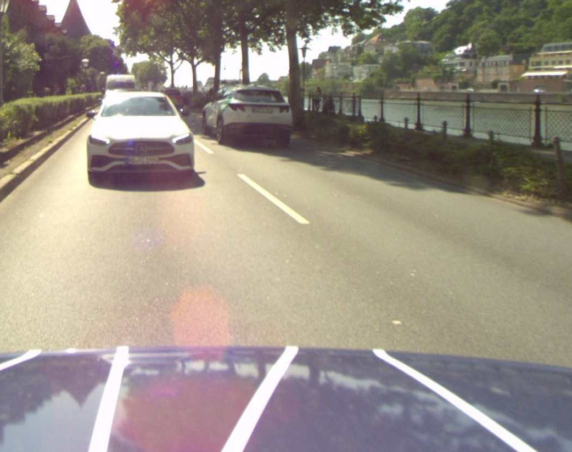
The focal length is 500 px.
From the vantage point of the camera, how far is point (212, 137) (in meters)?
14.9

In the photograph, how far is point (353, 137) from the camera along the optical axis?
45.7ft

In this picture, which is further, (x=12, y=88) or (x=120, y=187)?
(x=12, y=88)

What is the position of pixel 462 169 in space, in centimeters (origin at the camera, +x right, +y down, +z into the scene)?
(285, -106, 1005)

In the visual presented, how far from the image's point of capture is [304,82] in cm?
2780

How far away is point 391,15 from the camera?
31.9 metres

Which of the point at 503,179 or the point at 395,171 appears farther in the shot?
the point at 395,171

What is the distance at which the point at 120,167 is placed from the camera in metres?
7.92

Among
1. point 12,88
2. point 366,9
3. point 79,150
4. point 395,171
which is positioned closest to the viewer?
point 395,171

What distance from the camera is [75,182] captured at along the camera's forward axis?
8.22 m

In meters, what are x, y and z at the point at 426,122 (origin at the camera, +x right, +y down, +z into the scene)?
(4.53, -3.60, 19.05)

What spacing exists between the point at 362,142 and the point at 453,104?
200 inches

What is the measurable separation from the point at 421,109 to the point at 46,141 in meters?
12.8

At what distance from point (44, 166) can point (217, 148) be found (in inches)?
198

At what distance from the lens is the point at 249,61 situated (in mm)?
33413

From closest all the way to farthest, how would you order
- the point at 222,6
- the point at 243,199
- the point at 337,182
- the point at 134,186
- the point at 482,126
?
1. the point at 243,199
2. the point at 134,186
3. the point at 337,182
4. the point at 482,126
5. the point at 222,6

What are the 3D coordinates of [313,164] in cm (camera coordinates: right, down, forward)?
(53, -137, 1190)

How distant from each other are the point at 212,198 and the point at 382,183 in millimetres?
3705

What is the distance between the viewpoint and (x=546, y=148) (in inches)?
572

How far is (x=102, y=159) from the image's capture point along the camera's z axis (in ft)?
24.5

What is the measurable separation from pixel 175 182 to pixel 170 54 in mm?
68172

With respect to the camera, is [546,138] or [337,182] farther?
[546,138]

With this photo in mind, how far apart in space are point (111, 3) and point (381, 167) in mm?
36995
